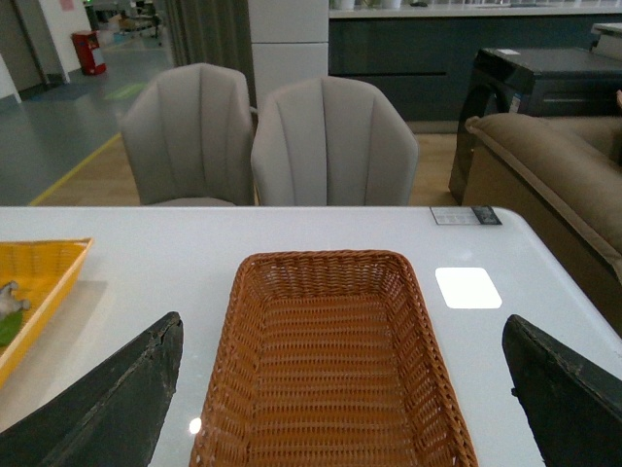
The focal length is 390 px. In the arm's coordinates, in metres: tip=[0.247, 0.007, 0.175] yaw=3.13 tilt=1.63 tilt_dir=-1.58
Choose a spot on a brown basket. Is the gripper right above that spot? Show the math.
Brown basket: pixel (221, 390)
Where the gripper would land: below the image
Error right in the image ≈ -0.107 m
Error up in the image ≈ 0.199 m
Image right, in the arm's axes = (cos(yaw), sin(yaw)) = (cos(3.13), sin(3.13)) = (-1.000, 0.012)
Image up, in the arm's axes = (-sin(yaw), cos(yaw)) = (-0.012, -1.000)
Move = error right * image right + error up * image up = -0.107 * (-1.000, 0.012) + 0.199 * (-0.012, -1.000) = (0.105, -0.200) m
Goal = tip + move = (0.247, 0.007) + (0.105, -0.200) = (0.352, -0.193) m
Distance to move = sqrt(0.105^2 + (-0.200)^2) = 0.226 m
Lined up (within 0.02 m)? 0.226 >= 0.02, so no
